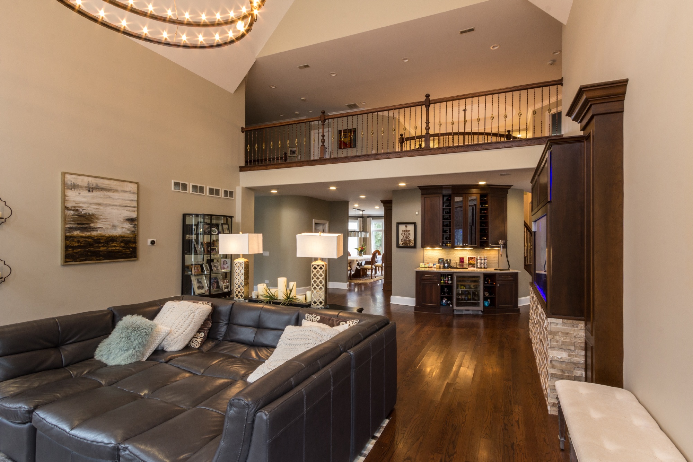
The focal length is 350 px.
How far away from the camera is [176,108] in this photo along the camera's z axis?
17.9 feet

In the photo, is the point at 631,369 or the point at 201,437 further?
the point at 631,369

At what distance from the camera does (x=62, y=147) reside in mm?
4070

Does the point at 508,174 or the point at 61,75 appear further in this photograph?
the point at 508,174

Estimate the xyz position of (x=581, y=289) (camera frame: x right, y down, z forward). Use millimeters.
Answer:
(1874, 465, 2760)

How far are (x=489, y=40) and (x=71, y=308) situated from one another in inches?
283

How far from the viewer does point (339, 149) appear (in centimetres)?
935

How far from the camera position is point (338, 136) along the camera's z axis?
8625mm

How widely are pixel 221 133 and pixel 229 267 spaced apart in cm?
246

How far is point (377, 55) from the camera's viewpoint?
20.6 ft

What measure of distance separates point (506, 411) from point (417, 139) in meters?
8.01

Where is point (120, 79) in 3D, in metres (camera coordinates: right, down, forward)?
(-3.06, -2.04, 4.68)

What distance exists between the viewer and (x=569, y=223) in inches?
110

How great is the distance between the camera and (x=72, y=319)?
9.33 feet

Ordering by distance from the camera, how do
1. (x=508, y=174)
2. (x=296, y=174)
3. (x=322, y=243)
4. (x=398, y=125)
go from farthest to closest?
1. (x=398, y=125)
2. (x=296, y=174)
3. (x=508, y=174)
4. (x=322, y=243)

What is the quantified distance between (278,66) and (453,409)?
6427mm

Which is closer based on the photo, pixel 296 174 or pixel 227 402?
pixel 227 402

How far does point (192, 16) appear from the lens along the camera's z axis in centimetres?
248

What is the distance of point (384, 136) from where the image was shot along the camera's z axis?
31.1 ft

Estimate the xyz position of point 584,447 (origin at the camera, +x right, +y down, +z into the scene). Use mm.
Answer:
(1048, 955, 1521)

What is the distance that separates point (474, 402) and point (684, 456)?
1764 millimetres

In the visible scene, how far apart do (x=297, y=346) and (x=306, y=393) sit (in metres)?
0.92

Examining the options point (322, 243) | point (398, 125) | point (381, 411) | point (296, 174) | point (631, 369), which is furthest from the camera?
point (398, 125)
